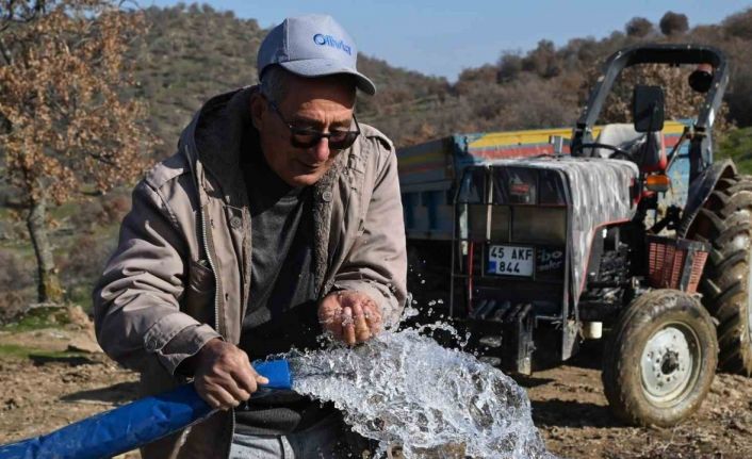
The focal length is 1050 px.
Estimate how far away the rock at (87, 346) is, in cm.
1121.1
